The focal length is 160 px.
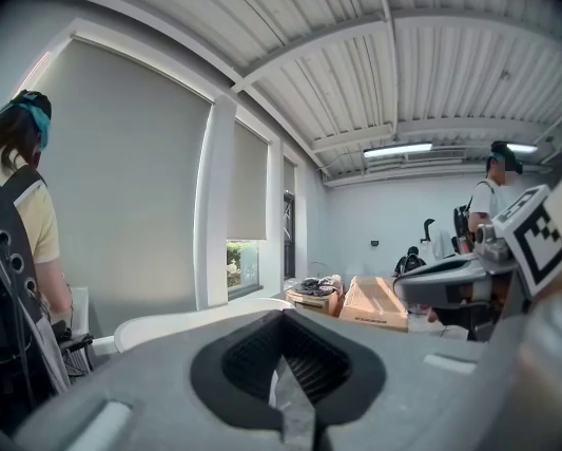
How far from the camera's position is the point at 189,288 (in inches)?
46.20

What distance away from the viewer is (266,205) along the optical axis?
6.983 ft

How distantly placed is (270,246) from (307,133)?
1.975 meters

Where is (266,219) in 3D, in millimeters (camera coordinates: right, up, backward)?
(-198, 86, -2122)

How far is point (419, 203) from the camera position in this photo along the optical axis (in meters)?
2.898

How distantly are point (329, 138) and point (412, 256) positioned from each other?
234.1 cm

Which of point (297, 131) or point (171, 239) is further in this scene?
point (297, 131)

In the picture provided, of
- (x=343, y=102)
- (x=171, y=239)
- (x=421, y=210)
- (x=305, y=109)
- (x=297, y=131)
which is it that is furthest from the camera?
(x=421, y=210)

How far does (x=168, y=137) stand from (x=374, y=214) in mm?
3955

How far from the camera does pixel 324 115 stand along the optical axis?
2.051 m

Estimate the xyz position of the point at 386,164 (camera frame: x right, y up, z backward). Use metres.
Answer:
(2.263, 1.341, -2.965)

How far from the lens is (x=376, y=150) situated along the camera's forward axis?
2283 mm

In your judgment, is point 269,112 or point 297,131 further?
point 297,131

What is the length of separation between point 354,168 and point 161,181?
391.6 centimetres

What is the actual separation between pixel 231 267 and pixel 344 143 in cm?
253.5

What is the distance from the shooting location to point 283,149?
222.4 cm

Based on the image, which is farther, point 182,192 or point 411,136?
point 411,136

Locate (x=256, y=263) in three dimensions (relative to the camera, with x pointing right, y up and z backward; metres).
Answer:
(-0.338, -0.527, -2.159)

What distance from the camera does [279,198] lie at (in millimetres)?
2076

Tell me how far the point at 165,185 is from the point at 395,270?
10.770 ft

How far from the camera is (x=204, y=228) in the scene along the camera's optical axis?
1.211 m

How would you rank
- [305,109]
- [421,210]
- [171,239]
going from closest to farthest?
[171,239]
[305,109]
[421,210]

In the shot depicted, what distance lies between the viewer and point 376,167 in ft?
10.057
